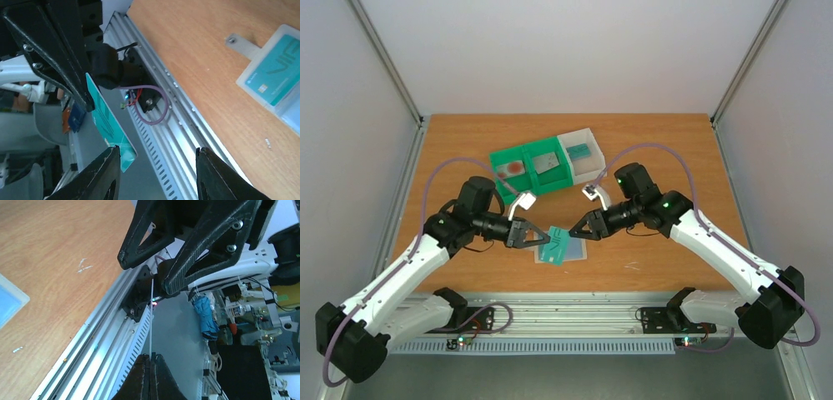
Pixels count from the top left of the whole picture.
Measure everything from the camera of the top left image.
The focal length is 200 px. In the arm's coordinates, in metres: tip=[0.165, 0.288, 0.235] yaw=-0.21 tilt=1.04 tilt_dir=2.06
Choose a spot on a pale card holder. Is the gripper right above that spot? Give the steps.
Pale card holder: pixel (296, 100)
Where the gripper would land: (292, 148)
Error right in the image ≈ 0.016 m
Error up in the image ≈ 0.056 m
Image right, in the arm's axes = (cos(yaw), sin(yaw)) = (cos(-0.21), sin(-0.21)) = (0.978, -0.208)
Image up, in the arm's axes = (-sin(yaw), cos(yaw)) = (0.208, 0.978)
Move = error right × image right + error up × image up = 0.016 × (0.978, -0.208) + 0.056 × (0.208, 0.978) = (0.027, 0.051) m
New position = tip + move = (0.165, 0.288) + (0.027, 0.051) = (0.192, 0.339) m
Length of the move = √(0.027² + 0.051²) = 0.058 m
Lined up (within 0.02 m)? 0.058 ≥ 0.02, so no
